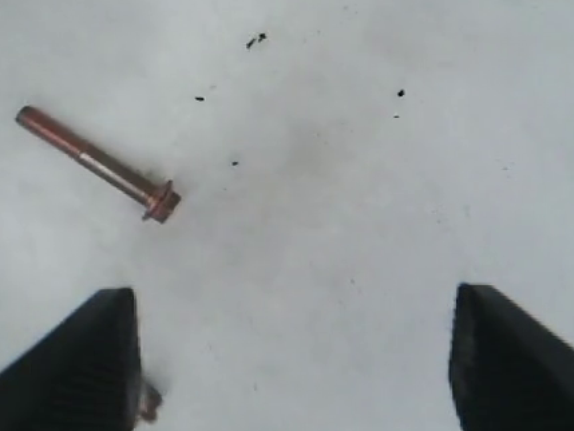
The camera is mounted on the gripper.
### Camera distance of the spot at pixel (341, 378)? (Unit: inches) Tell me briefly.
The spot at pixel (341, 378) is at a depth of 13.2 in.

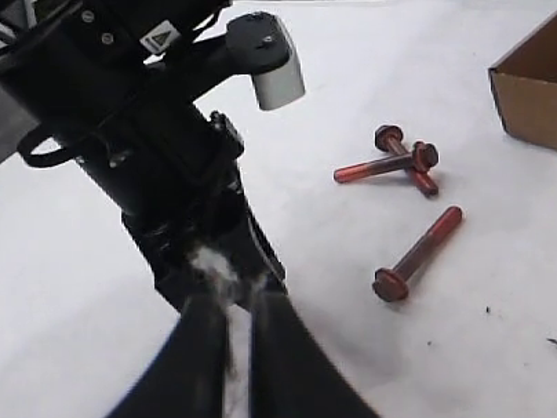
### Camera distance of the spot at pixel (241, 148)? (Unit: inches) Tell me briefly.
The spot at pixel (241, 148) is at a depth of 12.6 in.

